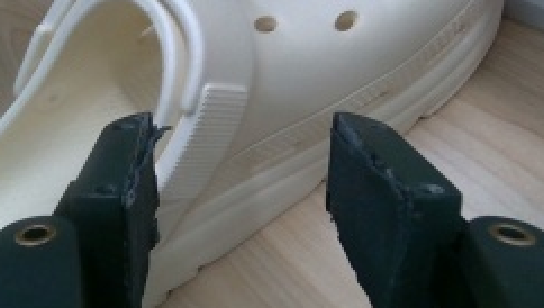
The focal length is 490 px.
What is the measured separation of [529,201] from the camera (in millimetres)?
186

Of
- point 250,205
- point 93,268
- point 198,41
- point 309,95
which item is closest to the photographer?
point 93,268

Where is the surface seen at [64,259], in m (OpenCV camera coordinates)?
(-0.027, 0.014, 0.062)

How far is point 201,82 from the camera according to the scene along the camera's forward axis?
12.5 centimetres

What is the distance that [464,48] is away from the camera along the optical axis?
0.614ft

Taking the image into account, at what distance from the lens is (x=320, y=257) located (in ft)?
0.628

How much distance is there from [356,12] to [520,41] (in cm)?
9.3

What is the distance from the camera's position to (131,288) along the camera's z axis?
0.243ft

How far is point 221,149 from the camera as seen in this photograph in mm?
140

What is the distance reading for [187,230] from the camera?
169 millimetres

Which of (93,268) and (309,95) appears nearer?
(93,268)

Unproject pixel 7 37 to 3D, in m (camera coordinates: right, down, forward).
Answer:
(-0.168, -0.074, 0.287)

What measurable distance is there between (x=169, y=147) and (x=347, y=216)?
0.057 metres

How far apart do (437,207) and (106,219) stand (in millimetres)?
48

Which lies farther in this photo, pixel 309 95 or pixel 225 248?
pixel 225 248

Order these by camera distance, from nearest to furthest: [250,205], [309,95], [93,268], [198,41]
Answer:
[93,268] < [198,41] < [309,95] < [250,205]

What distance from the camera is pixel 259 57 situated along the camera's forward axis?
14.1cm

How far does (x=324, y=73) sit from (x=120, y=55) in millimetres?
86

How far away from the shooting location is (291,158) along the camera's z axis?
173mm

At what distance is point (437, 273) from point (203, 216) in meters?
0.102

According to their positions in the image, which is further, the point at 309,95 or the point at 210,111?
the point at 309,95

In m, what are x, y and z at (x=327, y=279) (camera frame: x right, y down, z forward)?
(0.019, 0.046, 0.188)

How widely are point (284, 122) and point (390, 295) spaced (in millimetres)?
81
